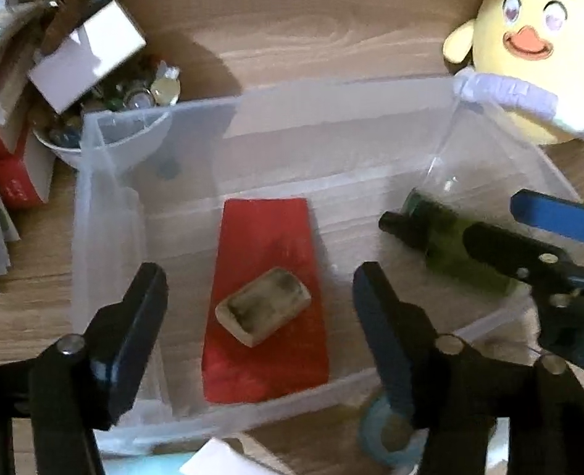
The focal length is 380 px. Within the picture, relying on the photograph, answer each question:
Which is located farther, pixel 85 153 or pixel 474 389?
pixel 85 153

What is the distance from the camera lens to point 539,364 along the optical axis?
0.233 ft

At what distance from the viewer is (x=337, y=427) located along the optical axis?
6.88 inches

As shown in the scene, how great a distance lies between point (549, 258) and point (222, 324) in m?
0.141

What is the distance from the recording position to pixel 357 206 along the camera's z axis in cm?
25.8

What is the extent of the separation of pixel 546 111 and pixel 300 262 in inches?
8.87

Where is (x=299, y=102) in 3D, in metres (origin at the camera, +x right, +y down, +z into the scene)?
(0.005, -0.077, 0.210)

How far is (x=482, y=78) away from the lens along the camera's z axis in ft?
0.913

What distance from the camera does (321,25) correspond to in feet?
0.960

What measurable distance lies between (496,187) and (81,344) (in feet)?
0.857

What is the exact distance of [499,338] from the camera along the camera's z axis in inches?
8.11

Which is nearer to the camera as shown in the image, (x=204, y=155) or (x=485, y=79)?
(x=204, y=155)

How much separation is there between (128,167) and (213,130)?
0.056m

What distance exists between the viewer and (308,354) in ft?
0.540

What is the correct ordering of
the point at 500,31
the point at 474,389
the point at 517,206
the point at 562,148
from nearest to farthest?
1. the point at 474,389
2. the point at 517,206
3. the point at 500,31
4. the point at 562,148

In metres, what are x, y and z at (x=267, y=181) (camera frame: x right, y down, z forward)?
(-0.016, -0.038, 0.256)

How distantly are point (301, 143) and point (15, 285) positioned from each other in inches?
8.22

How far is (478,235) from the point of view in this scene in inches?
6.43

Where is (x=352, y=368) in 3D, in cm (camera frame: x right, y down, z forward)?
(3.3, 7.0, 19.3)

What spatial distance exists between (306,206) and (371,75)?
0.191 meters

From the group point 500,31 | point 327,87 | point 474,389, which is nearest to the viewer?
point 474,389

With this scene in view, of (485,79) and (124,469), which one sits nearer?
(124,469)

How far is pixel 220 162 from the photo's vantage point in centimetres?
23.0
